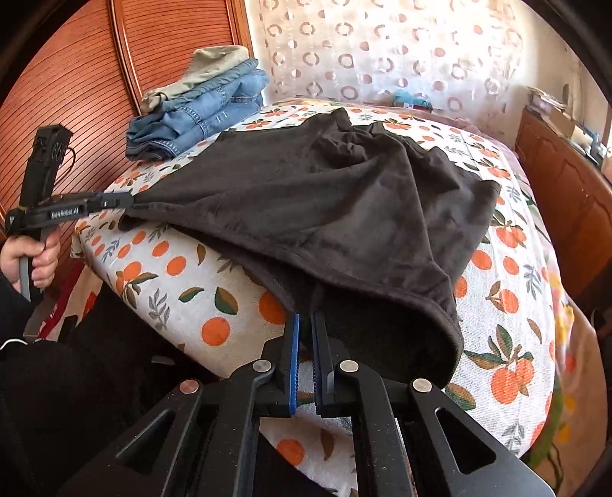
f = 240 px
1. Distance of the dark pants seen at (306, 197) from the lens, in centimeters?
Roughly 20.5 cm.
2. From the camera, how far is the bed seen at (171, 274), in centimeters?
Estimated at 17.9 cm.
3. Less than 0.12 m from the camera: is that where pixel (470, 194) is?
No.
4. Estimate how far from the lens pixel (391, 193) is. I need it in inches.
Pixel (391, 193) sits about 7.6 in away.
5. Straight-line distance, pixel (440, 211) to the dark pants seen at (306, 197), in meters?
My estimate is 0.121 m.
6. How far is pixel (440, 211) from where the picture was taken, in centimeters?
18.3 cm, roughly.
